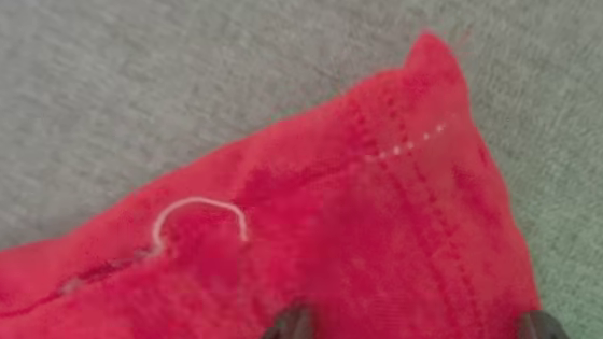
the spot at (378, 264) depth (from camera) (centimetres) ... 10.9
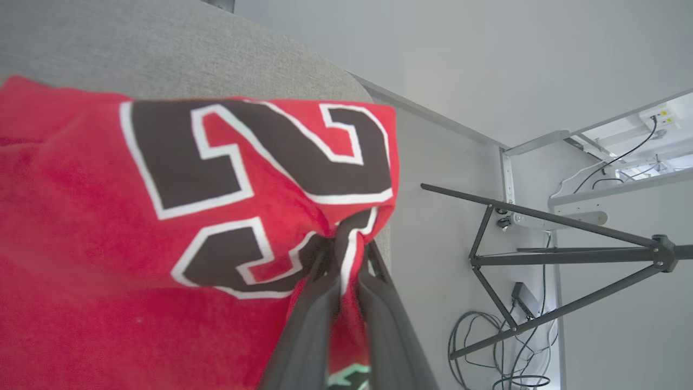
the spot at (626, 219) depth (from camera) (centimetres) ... 69.1
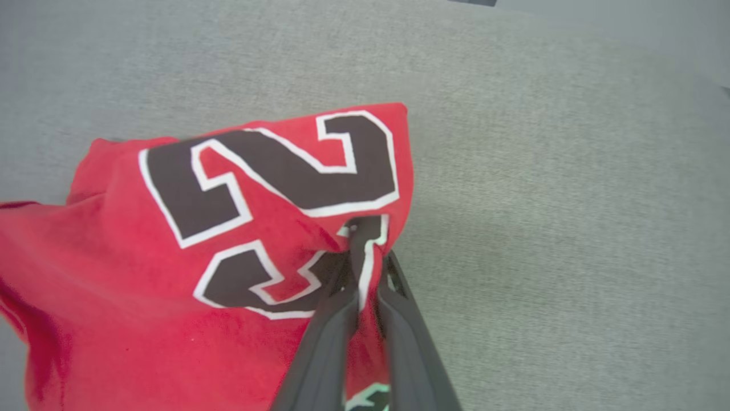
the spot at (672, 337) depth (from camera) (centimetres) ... 15.7
